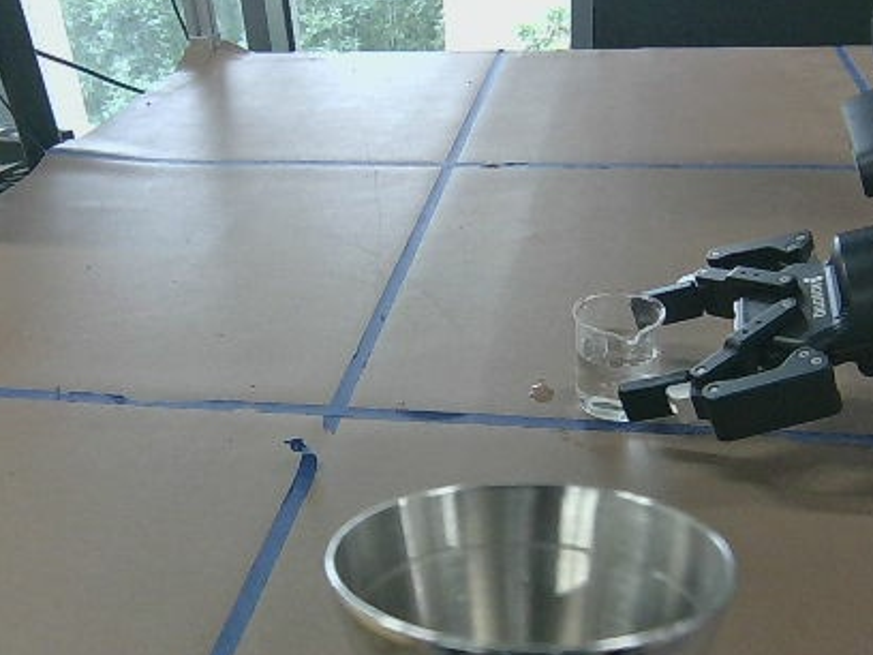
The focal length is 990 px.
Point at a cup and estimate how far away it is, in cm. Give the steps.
Position in the image: (617, 322)
Edge pixels: (618, 294), (618, 420)
Size in pixels = 420 − 294 = 126 px
Actual size ≈ 7.2 cm
Depth = focal length × actual size / size in pixels = 990 × 7.2 / 126 = 56.6 cm
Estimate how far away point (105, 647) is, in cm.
43.0
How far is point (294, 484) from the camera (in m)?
0.519
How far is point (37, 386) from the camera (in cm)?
61.9
